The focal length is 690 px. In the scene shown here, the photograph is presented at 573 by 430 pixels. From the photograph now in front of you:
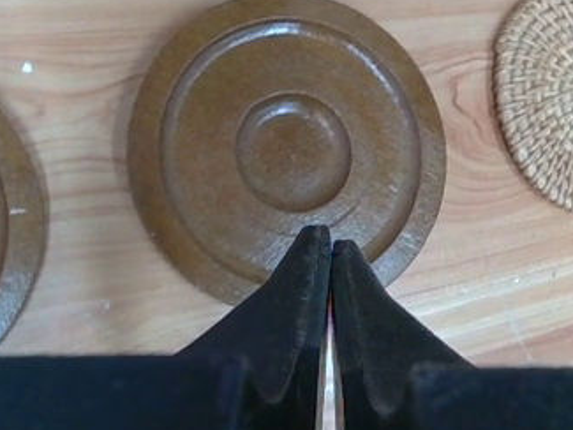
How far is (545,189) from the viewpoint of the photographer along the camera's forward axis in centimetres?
26.1

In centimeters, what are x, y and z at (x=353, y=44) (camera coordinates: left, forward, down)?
(-2.3, 23.5, -5.9)

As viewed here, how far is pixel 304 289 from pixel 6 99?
5.79 inches

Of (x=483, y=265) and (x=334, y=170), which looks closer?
(x=334, y=170)

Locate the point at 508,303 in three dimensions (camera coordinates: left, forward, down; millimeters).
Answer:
(-85, 261, 34)

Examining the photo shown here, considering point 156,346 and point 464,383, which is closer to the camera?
point 464,383

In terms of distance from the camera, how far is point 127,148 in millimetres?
222

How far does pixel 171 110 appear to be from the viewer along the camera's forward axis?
0.220m

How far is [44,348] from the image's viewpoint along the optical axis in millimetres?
216

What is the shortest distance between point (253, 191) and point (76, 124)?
5.9 cm

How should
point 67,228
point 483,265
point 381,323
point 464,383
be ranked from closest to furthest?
1. point 464,383
2. point 381,323
3. point 67,228
4. point 483,265

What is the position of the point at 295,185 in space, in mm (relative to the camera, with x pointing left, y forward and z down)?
(-3, 232, -10)

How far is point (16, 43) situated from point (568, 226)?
0.212 m

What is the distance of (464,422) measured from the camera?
0.032 m

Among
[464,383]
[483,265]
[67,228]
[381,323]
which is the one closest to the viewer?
[464,383]

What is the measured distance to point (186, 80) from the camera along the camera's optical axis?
220 mm

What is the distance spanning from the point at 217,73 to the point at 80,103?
0.044 m

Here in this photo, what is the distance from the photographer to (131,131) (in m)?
0.218

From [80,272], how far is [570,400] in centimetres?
20.2

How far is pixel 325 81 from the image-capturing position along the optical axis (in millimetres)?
234

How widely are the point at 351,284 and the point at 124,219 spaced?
0.425 feet

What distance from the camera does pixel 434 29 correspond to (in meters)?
0.257

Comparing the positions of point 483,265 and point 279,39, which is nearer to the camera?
point 279,39
